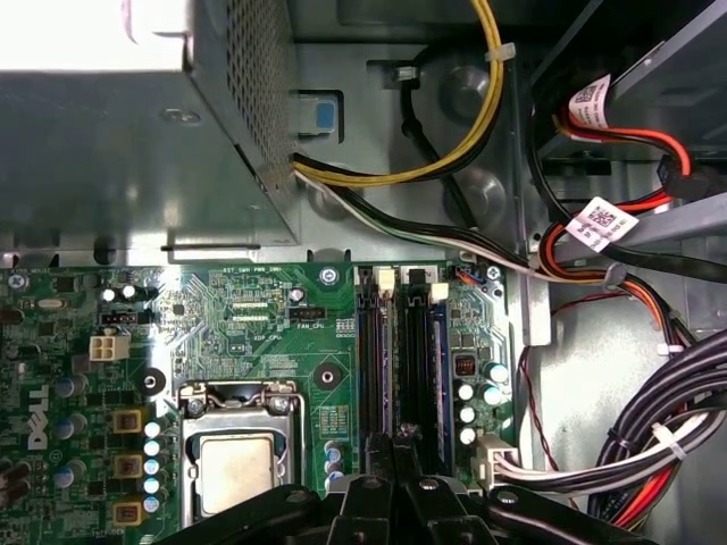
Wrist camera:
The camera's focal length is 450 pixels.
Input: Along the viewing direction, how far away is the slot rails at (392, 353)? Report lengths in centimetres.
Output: 19.0
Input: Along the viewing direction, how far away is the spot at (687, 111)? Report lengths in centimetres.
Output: 16.0
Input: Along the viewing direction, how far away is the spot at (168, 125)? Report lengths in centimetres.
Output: 7.3
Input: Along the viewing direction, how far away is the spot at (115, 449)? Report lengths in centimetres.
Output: 18.6
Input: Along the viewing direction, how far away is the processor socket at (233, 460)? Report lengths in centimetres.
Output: 18.4
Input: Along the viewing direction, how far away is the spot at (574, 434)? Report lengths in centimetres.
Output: 21.2
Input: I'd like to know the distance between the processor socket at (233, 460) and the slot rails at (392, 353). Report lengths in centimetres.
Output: 7.9
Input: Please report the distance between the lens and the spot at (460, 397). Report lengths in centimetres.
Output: 18.5
